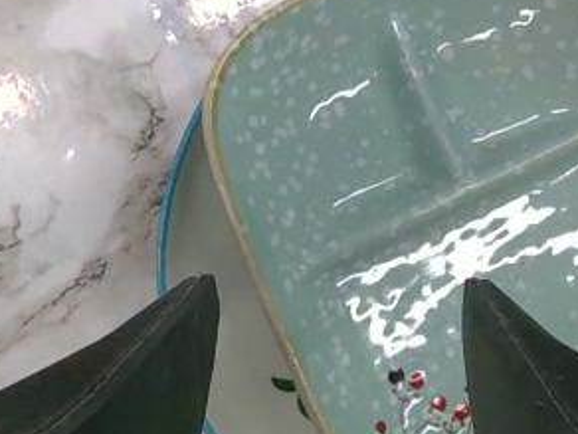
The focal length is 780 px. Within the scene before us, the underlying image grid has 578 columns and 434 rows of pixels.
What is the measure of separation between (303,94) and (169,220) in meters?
0.055

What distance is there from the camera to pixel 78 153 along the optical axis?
0.831 feet

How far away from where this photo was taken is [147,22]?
0.835ft

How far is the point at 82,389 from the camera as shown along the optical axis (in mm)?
94

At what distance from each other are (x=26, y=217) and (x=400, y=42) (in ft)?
0.420

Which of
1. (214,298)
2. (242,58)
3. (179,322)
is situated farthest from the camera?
(242,58)

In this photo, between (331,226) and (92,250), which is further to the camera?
(92,250)

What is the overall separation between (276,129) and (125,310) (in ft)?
0.286

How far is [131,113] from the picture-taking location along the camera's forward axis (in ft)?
0.839

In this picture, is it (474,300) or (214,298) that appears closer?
(474,300)

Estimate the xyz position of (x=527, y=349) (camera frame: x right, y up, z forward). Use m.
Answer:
(0.032, -0.018, 0.102)

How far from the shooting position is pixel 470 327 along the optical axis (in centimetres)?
13.5

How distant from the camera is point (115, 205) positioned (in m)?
0.257

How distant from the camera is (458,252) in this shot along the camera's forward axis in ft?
0.742

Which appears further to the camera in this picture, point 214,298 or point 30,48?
point 30,48

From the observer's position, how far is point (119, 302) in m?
0.259

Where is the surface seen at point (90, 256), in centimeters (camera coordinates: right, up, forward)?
(-6.3, -1.3, 25.6)

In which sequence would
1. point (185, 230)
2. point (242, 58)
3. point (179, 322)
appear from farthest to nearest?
point (185, 230)
point (242, 58)
point (179, 322)

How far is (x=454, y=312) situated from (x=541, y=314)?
1.11 inches

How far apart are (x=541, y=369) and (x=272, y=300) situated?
0.413ft

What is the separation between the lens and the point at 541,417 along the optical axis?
0.268ft

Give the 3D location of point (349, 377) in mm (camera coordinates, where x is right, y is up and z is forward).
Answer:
(18, -46, 223)

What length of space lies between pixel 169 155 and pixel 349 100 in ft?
0.233
